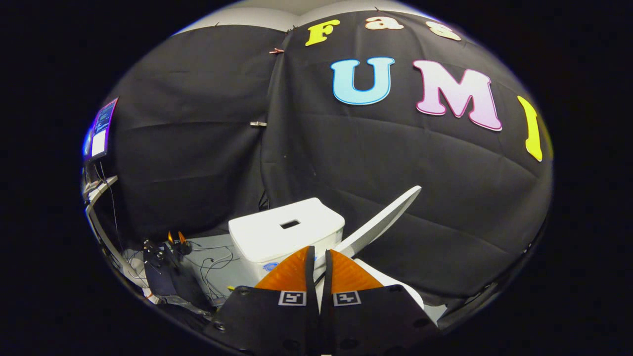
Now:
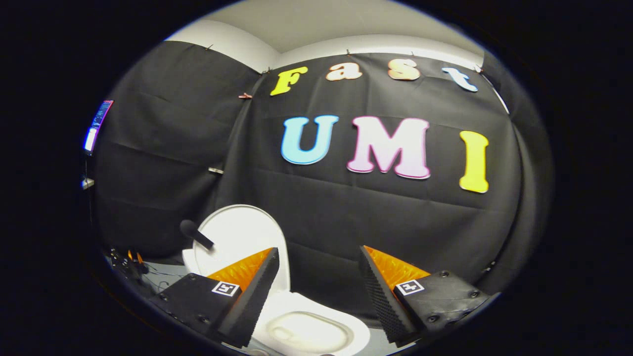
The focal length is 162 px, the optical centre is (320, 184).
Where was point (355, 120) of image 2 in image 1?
[415, 63]
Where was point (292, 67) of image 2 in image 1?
[320, 22]
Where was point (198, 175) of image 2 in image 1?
[238, 132]
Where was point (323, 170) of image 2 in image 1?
[386, 112]
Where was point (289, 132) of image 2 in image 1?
[339, 74]
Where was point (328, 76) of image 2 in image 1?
[367, 26]
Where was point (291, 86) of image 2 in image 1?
[326, 36]
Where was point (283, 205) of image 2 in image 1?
[343, 152]
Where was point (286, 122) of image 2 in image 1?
[333, 66]
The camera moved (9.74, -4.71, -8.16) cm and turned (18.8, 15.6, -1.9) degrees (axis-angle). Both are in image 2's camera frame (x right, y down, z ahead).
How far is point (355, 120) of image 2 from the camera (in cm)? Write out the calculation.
Match in image 1: (415, 63)
Lens distortion: too large to triangulate
Estimated depth ≈ 73.1 cm
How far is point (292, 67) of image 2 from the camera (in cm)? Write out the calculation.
Match in image 1: (320, 22)
Lens distortion: too large to triangulate
Estimated depth ≈ 107.1 cm
